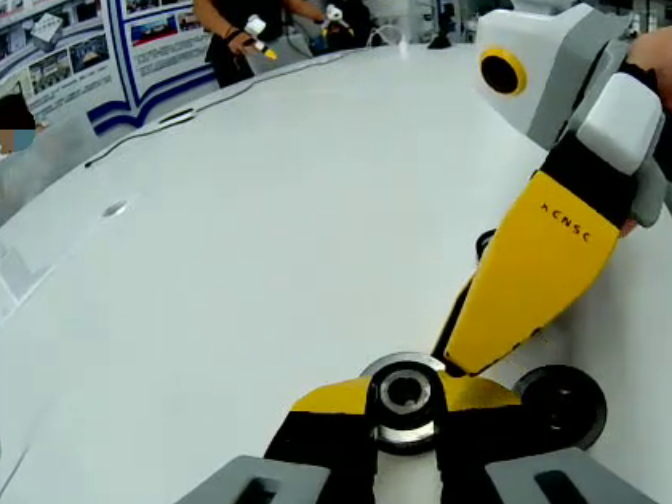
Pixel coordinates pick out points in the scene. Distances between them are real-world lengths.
Point (279, 93) from point (280, 375), distance? A rough figure will do. Answer in a sentence.
Point (280, 375) lies at a distance from point (279, 93) of about 77 centimetres.
Locate a wheel with one point.
(404, 391)
